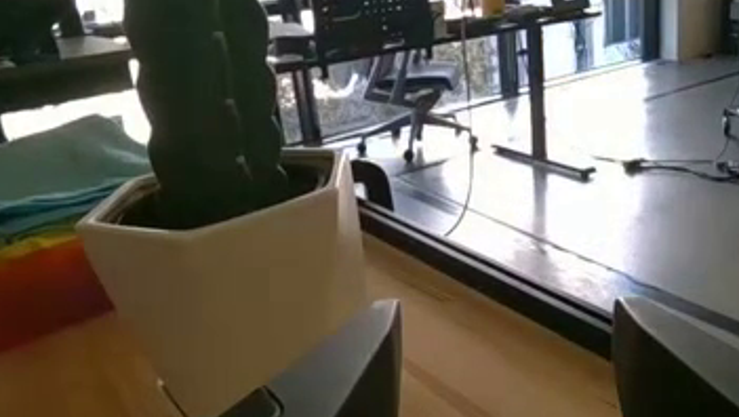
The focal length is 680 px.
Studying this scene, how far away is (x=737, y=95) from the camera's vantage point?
395.0 cm

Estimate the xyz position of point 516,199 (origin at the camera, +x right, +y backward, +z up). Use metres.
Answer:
(0.641, -2.893, 0.040)

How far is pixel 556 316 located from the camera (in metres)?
0.430

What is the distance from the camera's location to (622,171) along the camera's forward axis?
10.012 feet

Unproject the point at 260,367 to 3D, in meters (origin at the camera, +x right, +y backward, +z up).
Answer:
(-0.052, -0.343, -0.078)

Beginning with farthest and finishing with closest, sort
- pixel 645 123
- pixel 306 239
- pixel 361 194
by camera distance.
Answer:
pixel 645 123 > pixel 361 194 > pixel 306 239

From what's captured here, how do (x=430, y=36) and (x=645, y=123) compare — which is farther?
(x=645, y=123)

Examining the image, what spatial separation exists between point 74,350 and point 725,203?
266.4 centimetres

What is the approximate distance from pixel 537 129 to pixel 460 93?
0.659 m

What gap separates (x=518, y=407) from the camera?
1.207 feet

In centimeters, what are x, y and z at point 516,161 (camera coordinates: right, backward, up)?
(74.5, -335.9, 23.6)

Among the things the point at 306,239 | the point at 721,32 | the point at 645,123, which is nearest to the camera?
the point at 306,239

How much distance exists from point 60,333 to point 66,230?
0.077 meters

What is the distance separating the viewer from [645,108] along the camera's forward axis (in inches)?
155.46

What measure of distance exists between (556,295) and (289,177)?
19.3cm

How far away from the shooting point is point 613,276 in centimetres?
218.1

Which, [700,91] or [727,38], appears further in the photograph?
[727,38]

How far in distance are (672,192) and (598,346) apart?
264.7cm

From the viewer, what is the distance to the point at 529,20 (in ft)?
8.958

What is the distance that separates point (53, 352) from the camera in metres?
0.510

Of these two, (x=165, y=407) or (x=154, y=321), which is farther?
(x=165, y=407)

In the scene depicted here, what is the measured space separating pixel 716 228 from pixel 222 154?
2481 mm

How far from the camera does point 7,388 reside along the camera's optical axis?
0.474 metres
